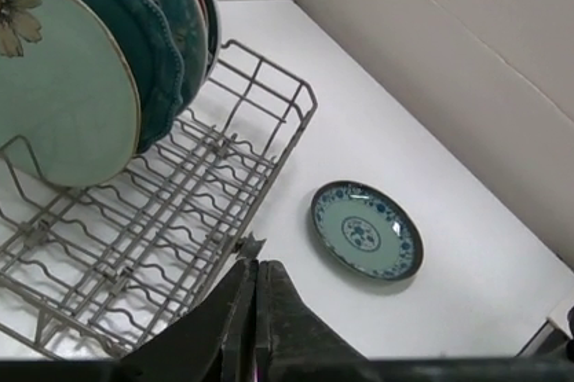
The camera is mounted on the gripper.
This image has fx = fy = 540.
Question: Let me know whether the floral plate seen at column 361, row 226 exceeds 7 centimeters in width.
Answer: Yep.

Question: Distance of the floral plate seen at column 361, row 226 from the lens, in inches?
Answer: 26.0 inches or so.

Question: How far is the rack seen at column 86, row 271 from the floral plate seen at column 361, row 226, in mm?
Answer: About 332 millimeters.

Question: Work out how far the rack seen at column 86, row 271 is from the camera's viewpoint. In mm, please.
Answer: I'd say 468 millimeters.

